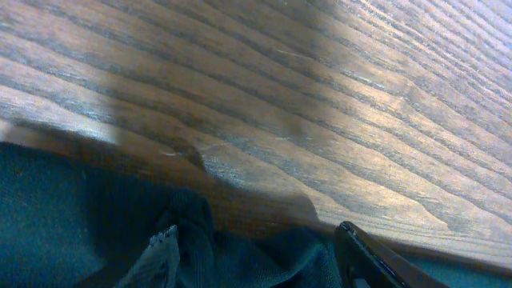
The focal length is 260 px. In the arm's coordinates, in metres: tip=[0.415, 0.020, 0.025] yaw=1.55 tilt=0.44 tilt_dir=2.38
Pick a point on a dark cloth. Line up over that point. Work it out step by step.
Dark cloth: at (93, 220)
Going straight down, the gripper lands at: (235, 204)
Offset right in the image: about -0.060 m
Offset up in the image: about 0.001 m
Image right, in the arm's axes = (cos(yaw), sin(yaw)) = (cos(1.55), sin(1.55)) = (0.021, 1.000)
Image up, in the arm's axes = (-sin(yaw), cos(yaw)) = (-1.000, 0.021)
Move = offset right * image right + offset up * image up = -0.060 * (0.021, 1.000) + 0.001 * (-1.000, 0.021) = (-0.002, -0.060) m
Target = tip + move = (0.415, 0.020) + (-0.002, -0.060) = (0.413, -0.040) m
Length of the move = sqrt((-0.002)^2 + (-0.060)^2) = 0.060 m
Lined up to begin with (within 0.02 m)? 0.060 >= 0.02, so no
